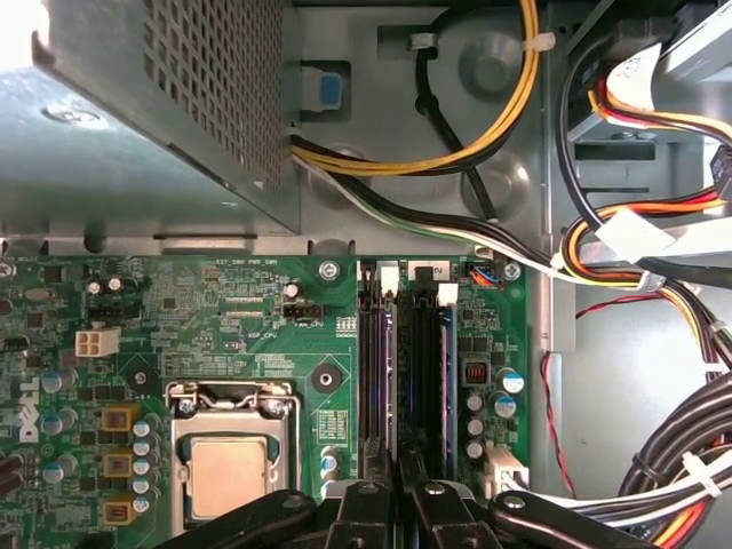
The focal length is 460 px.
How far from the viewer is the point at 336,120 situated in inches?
7.55

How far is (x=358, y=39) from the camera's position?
0.19 metres

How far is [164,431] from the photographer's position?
0.585 feet

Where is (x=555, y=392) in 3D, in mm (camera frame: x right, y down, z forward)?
(80, 47, 189)

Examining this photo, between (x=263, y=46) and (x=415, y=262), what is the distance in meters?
0.09

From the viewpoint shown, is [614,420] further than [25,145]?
Yes

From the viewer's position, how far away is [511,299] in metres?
0.18

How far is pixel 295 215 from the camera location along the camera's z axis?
0.18 metres

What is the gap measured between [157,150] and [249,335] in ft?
0.40

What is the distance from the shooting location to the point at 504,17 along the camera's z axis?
190 millimetres

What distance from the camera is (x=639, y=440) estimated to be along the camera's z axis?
7.68 inches

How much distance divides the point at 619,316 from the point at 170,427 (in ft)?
0.62

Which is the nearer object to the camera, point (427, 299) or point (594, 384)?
point (427, 299)

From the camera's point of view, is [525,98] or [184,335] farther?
[184,335]

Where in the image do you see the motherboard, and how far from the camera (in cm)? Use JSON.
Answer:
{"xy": [239, 332], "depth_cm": 18.2}

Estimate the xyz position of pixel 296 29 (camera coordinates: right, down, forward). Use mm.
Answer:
(-28, -103, 184)

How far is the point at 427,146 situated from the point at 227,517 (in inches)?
6.05

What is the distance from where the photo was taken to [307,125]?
19.2 cm
